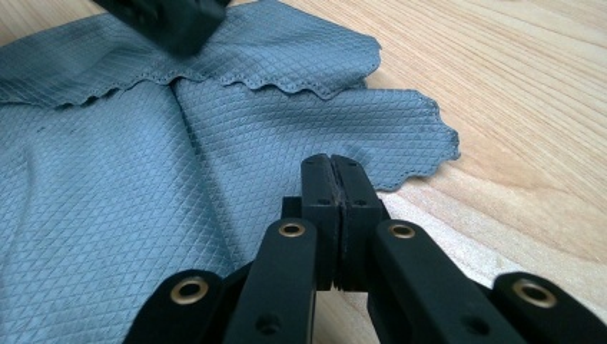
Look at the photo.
Estimate the camera's range to the point at (324, 103).
Answer: about 0.113 meters
Estimate the camera's range to the point at (122, 145).
Answer: about 0.107 meters
Estimate the camera's range to the point at (141, 283).
Answer: about 0.079 meters
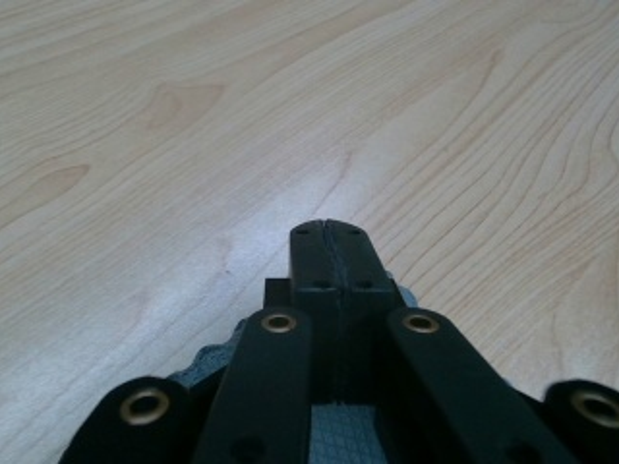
Estimate the camera's range to the point at (178, 64).
Answer: about 0.187 meters
Estimate the camera's range to the point at (22, 188).
Answer: about 0.145 meters
Estimate the camera's range to the point at (258, 159).
Answer: about 0.167 meters
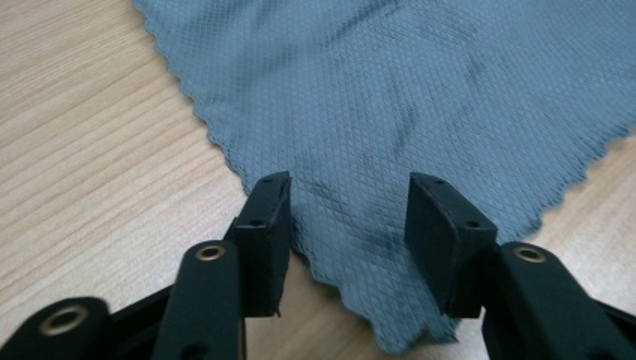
Estimate the camera's range to the point at (411, 339).
Answer: about 0.080 meters
Estimate the camera's range to the point at (77, 35).
Answer: about 0.159 meters
Estimate the camera's range to the point at (129, 47).
Answer: about 0.155 meters
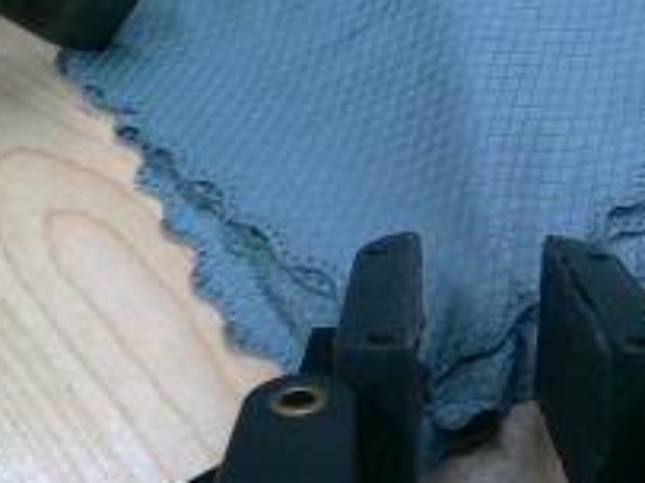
Estimate the camera's range to the point at (325, 103).
Answer: about 0.140 meters
Estimate the camera's range to the point at (401, 309).
Answer: about 0.076 meters
Estimate the camera's range to the point at (274, 408).
Answer: about 0.067 meters
